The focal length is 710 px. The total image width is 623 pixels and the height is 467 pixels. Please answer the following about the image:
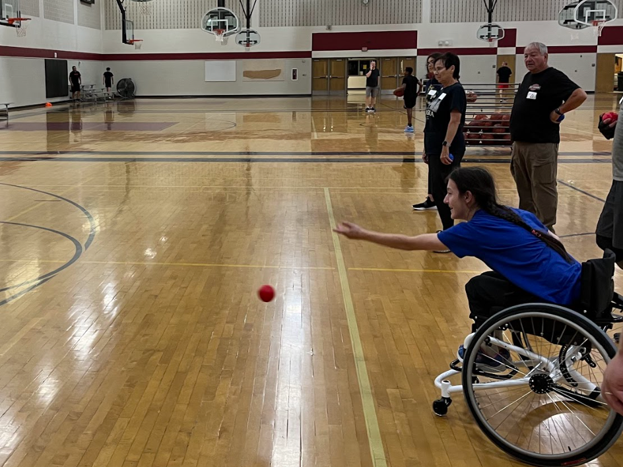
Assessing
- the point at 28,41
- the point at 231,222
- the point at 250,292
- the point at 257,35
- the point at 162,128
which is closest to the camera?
the point at 250,292

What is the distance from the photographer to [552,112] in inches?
231

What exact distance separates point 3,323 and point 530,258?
342cm

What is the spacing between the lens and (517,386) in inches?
139

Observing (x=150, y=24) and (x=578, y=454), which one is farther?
(x=150, y=24)

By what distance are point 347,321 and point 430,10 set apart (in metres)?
33.9

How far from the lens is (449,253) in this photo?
6.67 metres

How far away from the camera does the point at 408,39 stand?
3627 cm

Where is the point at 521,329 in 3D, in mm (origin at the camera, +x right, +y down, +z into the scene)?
(913, 418, 3148)

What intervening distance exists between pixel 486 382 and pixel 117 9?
124ft

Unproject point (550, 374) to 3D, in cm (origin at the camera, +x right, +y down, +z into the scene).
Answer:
(103, 61, 312)

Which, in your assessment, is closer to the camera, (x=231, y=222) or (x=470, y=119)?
(x=231, y=222)

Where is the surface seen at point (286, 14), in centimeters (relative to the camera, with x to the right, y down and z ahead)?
(-129, -1140, 3676)

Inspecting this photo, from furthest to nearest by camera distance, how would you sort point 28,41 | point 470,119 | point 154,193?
point 28,41 → point 470,119 → point 154,193

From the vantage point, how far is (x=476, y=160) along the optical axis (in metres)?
12.9

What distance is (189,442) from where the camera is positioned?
3200 mm

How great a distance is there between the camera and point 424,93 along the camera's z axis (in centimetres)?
3337

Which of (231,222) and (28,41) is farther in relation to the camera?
(28,41)

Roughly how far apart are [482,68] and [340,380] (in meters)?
34.9

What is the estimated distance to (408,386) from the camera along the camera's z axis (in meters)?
3.83

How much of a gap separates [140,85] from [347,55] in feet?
37.1

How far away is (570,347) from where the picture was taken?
3.05 meters

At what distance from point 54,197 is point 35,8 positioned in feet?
75.3
